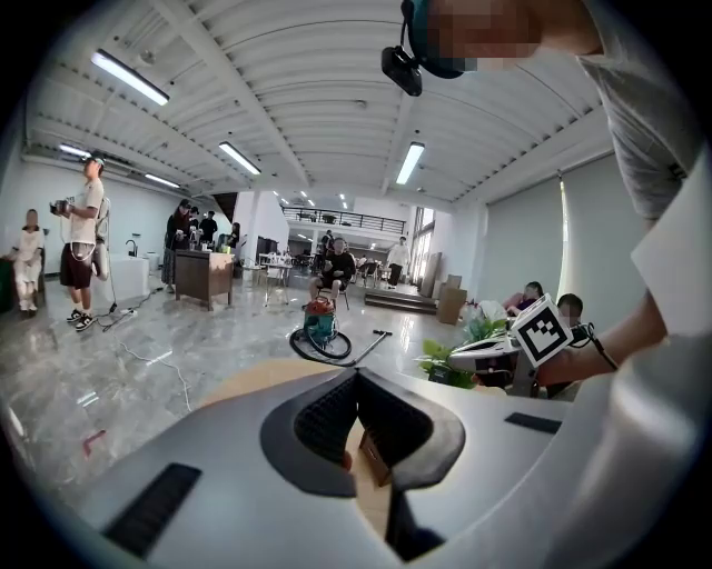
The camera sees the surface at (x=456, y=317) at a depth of 302.5 centimeters.
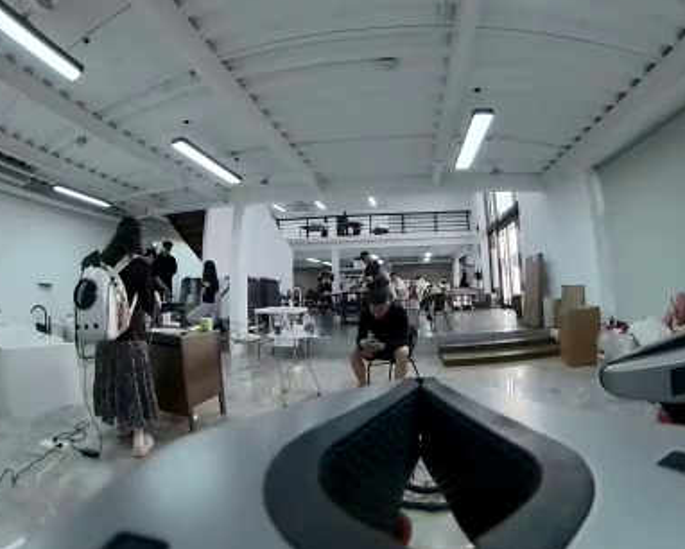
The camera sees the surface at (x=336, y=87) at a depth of 219.5 centimeters.
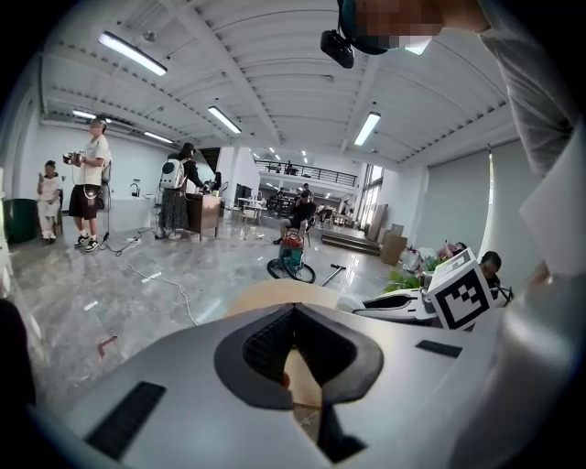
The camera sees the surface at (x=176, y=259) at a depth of 134.8 centimeters.
